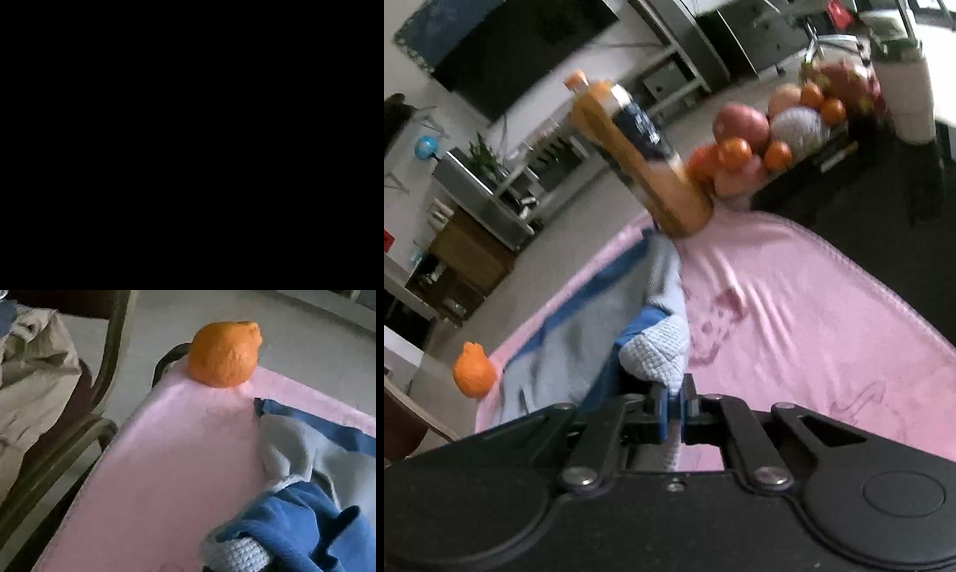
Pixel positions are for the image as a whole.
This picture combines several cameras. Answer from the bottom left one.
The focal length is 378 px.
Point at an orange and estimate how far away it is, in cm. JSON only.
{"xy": [226, 355], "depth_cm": 48.4}
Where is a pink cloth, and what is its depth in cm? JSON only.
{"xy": [173, 453], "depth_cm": 42.0}
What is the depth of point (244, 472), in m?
0.434
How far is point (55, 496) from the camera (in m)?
0.346
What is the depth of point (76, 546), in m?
0.307
